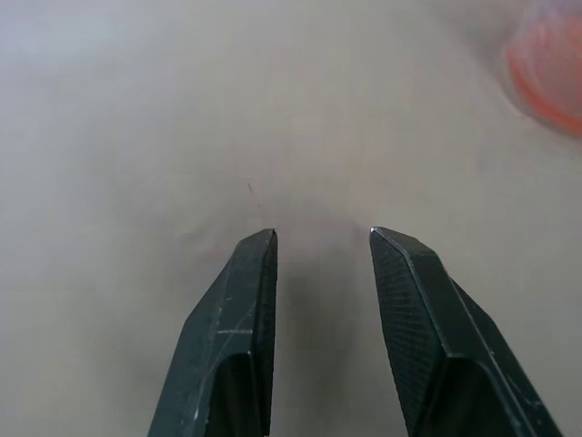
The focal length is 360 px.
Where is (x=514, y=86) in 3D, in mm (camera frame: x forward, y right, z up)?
(142, 88, 54)

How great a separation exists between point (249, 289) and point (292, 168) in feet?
0.201

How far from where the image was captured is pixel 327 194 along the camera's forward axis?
0.386 ft

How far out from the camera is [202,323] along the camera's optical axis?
0.066 metres

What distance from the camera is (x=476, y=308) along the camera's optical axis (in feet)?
0.215

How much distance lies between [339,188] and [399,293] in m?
0.050

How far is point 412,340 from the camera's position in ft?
0.225

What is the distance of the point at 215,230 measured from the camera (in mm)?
116

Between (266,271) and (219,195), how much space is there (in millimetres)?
51

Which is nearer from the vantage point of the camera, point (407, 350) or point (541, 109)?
point (407, 350)

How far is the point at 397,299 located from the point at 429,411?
0.022 metres

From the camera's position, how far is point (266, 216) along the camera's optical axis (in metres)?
0.116

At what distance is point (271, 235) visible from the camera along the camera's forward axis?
0.093 metres

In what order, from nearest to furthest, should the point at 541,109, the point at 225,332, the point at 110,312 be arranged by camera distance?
1. the point at 225,332
2. the point at 110,312
3. the point at 541,109

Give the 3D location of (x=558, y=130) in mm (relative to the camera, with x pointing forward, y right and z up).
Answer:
(136, 102, 35)

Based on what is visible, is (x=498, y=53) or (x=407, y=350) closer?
(x=407, y=350)

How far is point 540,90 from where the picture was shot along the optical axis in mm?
137

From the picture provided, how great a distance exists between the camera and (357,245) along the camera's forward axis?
0.108m

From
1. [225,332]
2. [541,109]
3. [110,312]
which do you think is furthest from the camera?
[541,109]

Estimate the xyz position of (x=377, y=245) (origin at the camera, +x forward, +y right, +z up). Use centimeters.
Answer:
(10.3, 2.5, -0.7)

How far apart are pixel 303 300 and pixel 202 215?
44 mm

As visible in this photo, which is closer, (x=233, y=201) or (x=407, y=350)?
(x=407, y=350)

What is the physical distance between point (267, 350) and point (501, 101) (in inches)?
5.21
